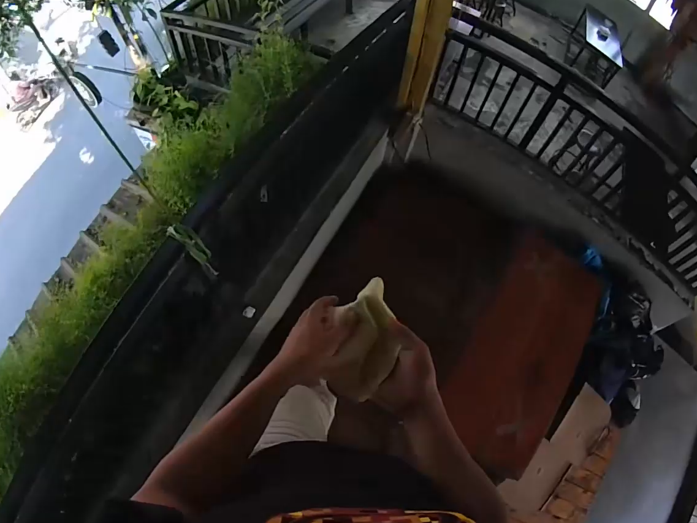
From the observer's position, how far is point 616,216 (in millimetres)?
1586

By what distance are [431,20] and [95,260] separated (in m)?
1.558

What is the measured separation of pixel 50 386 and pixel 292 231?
1.050 m

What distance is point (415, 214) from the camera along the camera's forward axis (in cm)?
172.6

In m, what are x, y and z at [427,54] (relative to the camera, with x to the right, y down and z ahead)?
(0.305, -0.745, 1.206)

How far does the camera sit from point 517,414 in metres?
1.301

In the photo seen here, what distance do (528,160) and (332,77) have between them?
994mm

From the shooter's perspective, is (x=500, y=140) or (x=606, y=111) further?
(x=606, y=111)

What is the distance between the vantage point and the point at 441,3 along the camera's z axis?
1.001 meters

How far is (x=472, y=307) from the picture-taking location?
5.106ft

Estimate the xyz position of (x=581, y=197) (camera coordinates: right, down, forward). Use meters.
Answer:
(1.091, -0.290, 1.496)

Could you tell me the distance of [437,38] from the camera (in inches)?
45.05

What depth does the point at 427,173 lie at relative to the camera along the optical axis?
1.674 metres

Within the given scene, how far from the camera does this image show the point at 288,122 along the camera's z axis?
914 millimetres

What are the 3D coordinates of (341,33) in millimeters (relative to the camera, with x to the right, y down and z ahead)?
(-5, -2258, 3265)

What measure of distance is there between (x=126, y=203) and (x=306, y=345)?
2.231 metres

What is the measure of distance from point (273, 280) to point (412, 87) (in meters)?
0.896

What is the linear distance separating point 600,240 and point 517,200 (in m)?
0.506

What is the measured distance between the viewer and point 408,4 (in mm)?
1220
